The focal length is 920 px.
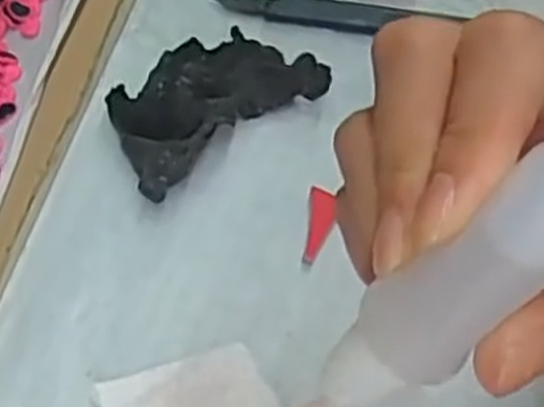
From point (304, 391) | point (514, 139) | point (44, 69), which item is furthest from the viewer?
point (44, 69)

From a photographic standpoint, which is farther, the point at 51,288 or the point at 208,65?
the point at 208,65

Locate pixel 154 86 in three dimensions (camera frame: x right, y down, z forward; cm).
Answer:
(-5.5, -5.4, 42.8)

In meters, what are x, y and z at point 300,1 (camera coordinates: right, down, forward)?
(0.014, -0.101, 0.464)

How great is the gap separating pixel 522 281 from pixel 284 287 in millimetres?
247

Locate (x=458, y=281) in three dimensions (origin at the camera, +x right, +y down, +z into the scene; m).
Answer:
(0.032, 0.014, 0.161)

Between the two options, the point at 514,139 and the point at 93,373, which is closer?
the point at 514,139

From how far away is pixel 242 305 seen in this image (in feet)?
1.302

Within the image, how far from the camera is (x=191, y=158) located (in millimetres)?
408

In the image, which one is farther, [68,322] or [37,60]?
[37,60]

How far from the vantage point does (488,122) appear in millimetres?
165

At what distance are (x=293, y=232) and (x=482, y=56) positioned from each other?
25.0 cm

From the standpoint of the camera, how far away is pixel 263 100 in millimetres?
435

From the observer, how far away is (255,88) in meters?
0.434

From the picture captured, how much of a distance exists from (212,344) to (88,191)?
0.093 m

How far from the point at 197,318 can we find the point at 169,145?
0.258 ft

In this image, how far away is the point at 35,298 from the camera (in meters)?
0.396

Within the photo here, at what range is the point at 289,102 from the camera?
0.440m

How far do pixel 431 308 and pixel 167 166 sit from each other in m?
0.251

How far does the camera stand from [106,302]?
1.281 ft

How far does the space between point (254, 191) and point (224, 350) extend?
0.252 feet

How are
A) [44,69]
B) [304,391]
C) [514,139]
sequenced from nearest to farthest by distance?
[514,139], [304,391], [44,69]

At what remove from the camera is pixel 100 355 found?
1.247 ft
